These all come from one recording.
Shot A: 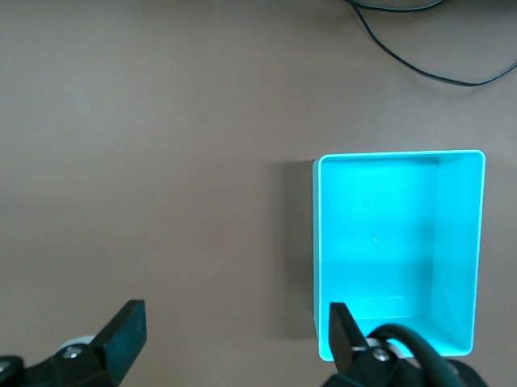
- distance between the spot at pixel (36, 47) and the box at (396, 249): 703 mm.
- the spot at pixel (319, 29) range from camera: 513 mm.
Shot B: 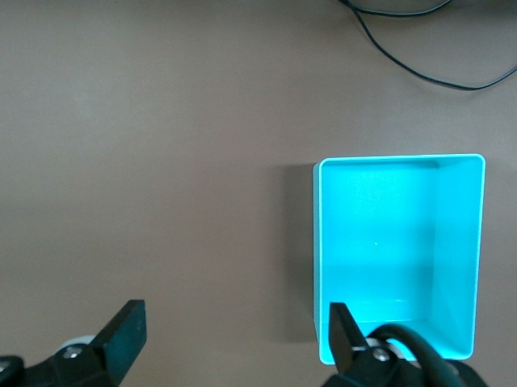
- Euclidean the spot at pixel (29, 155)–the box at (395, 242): 657 mm.
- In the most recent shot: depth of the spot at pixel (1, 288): 560 mm.
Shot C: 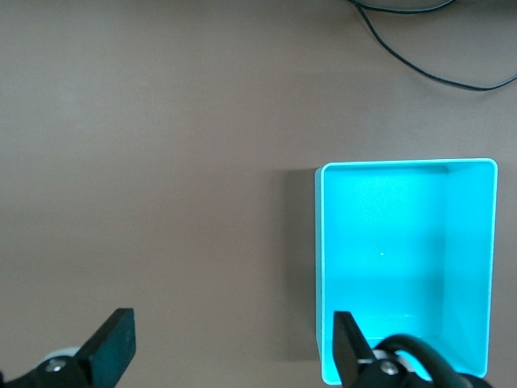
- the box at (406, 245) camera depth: 557 mm.
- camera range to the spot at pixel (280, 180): 550 mm.
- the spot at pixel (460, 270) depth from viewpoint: 526 mm.
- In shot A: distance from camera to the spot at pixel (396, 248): 554 mm.
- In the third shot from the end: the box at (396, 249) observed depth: 554 mm.
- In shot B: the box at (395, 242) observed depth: 553 mm.
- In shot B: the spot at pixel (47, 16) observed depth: 509 mm.
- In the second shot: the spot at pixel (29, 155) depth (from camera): 534 mm.
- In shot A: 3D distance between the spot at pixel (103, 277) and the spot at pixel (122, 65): 373 mm.
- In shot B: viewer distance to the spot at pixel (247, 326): 572 mm.
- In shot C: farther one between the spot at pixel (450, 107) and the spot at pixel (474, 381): The spot at pixel (450, 107).
